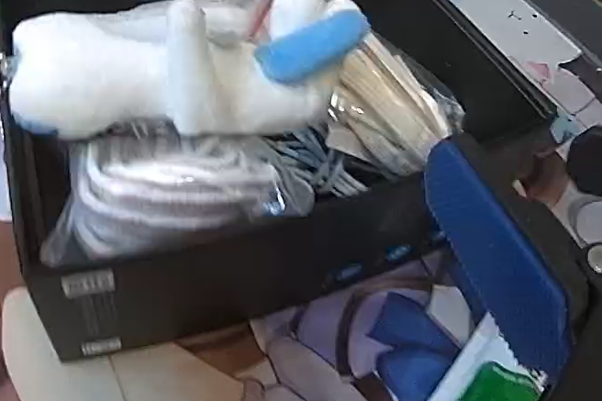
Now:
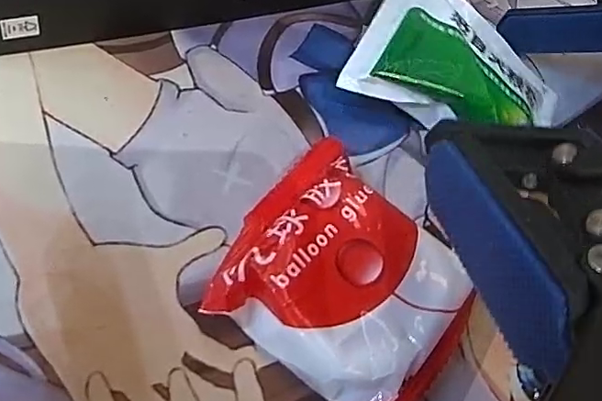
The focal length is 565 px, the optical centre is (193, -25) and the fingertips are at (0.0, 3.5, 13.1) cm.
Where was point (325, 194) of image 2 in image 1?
out of view
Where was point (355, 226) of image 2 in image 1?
out of view
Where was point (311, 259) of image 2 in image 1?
out of view
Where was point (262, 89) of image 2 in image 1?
[342, 376]
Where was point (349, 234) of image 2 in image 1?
out of view
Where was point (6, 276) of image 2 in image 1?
out of view
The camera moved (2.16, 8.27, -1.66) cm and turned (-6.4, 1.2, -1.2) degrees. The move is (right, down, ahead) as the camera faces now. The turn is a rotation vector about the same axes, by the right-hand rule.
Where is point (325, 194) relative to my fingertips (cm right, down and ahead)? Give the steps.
Same point in image 1: out of view, so can't triangulate
Depth by eye ≈ 12.9 cm
Right of the camera ≈ 3.3 cm
Down from the camera ≈ 5.4 cm
Offset = (right, down, depth) - fingertips = (3.3, 5.4, 12.9) - (0.0, 3.5, 13.1) = (3.3, 1.9, -0.2) cm
Would closing now pinch that exact spot? maybe
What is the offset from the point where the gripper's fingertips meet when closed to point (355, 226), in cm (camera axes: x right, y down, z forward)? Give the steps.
Same point in image 1: out of view, so can't triangulate
Depth by eye ≈ 12.4 cm
Right of the camera ≈ 4.0 cm
Down from the camera ≈ 6.1 cm
Offset = (right, down, depth) - fingertips = (4.0, 6.1, 12.4) - (0.0, 3.5, 13.1) = (4.0, 2.6, -0.7) cm
Would closing now pinch that exact spot? no
